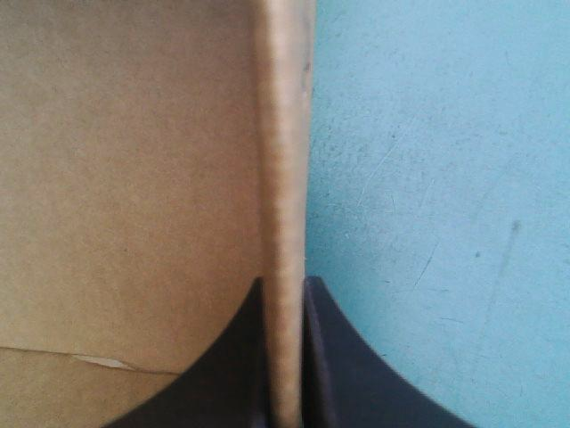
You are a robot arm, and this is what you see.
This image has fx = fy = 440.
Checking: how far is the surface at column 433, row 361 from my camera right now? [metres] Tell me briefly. About 0.341 meters.
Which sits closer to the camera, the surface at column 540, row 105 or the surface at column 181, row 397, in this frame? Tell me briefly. Looks like the surface at column 181, row 397.
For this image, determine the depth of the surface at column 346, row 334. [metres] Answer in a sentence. Its depth is about 0.090 meters.
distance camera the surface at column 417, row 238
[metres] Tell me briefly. 0.358 meters from the camera.
